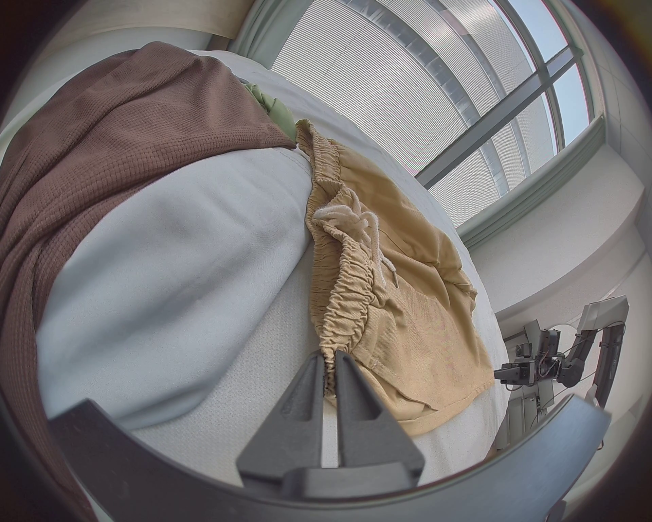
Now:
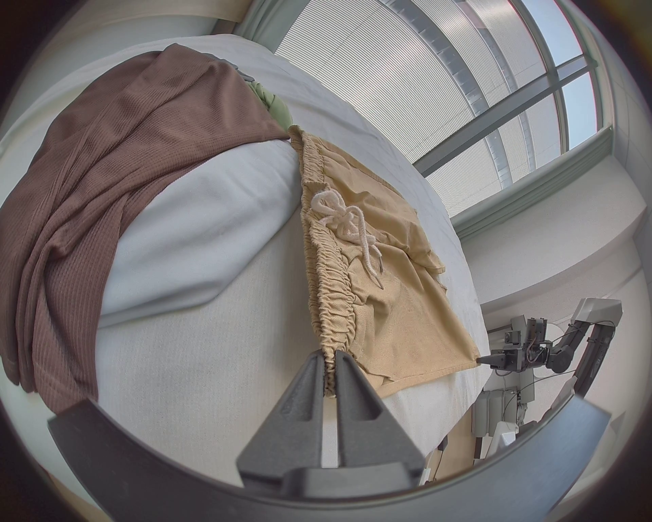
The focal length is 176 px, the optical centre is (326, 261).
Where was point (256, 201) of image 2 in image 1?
[255, 234]
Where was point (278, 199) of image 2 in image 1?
[288, 229]
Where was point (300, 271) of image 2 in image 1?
hidden
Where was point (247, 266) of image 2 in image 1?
[247, 340]
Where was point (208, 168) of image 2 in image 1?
[173, 183]
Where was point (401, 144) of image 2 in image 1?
[401, 160]
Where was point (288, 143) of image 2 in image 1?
[296, 150]
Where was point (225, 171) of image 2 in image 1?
[203, 187]
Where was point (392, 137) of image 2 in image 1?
[390, 152]
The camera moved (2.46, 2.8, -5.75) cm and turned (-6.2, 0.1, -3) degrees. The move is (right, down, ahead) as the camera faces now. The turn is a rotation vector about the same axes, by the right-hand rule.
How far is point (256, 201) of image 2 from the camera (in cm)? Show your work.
In image 1: (255, 234)
Lens distortion: small
Corrected for the turn = (255, 234) rotated by (6.2, -0.1, 3) degrees = (255, 210)
Parallax in y = 210 - 201 = 9 px, too small to triangulate
Depth by eye ≈ 15.4 cm
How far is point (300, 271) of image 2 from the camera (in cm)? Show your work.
In image 1: hidden, so can't triangulate
Depth by eye ≈ 18.7 cm
